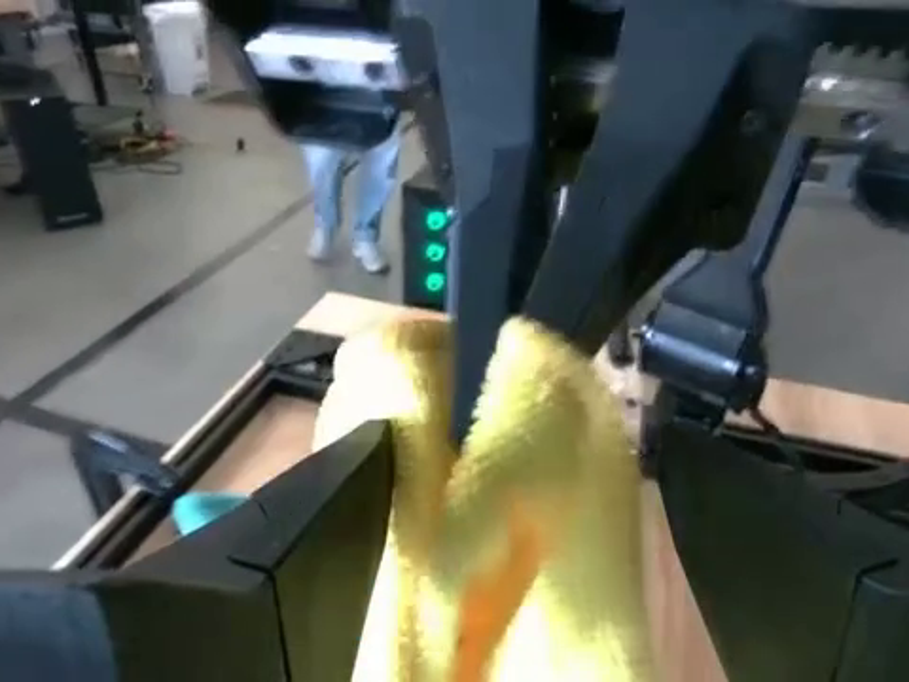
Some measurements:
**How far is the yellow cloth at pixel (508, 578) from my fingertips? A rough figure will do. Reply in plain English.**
From the end effector fingertips to the yellow cloth at pixel (508, 578) it is 0.02 meters.

